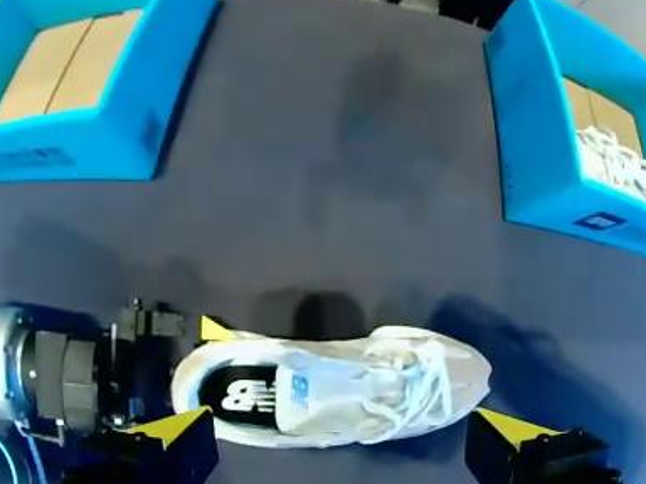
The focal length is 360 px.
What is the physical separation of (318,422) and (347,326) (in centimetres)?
11.6

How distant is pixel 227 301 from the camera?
1.118 ft

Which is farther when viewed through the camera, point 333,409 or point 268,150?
point 268,150

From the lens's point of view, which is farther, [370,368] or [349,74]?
[349,74]

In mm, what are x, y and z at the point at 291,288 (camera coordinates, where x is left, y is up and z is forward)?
(31, -46, 349)

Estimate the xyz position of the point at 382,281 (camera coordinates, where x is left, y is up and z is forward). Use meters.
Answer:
(-0.061, -0.040, 0.359)

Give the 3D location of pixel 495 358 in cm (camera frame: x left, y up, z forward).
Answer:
(-19.5, -12.9, 35.1)

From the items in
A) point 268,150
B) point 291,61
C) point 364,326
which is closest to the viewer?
point 364,326

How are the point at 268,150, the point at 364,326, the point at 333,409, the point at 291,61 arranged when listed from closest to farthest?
the point at 333,409, the point at 364,326, the point at 268,150, the point at 291,61

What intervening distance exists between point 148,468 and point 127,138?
0.30 meters

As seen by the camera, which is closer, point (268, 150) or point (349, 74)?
point (268, 150)

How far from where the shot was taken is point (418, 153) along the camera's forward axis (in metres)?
0.40

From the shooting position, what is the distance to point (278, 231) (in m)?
0.36

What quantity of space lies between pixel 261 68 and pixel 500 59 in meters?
0.32

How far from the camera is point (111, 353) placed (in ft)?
0.76

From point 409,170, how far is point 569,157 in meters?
0.18

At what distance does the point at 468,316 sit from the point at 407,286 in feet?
0.26

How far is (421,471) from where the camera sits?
12.47 inches

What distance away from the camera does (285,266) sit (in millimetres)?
353

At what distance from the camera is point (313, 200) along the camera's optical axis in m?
0.37

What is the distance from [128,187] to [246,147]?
142mm

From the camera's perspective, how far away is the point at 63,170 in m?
0.33

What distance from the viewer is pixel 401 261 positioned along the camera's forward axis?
365 mm
